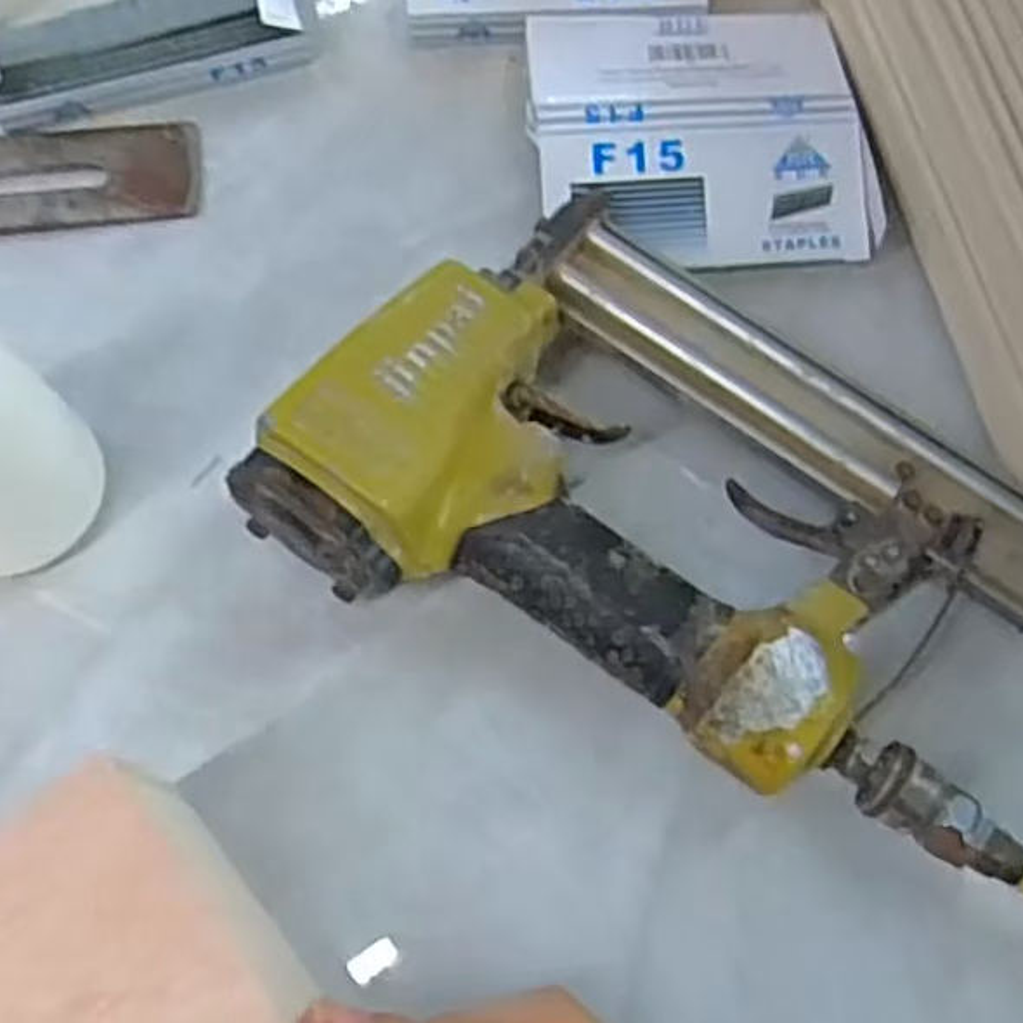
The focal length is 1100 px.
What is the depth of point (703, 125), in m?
0.41
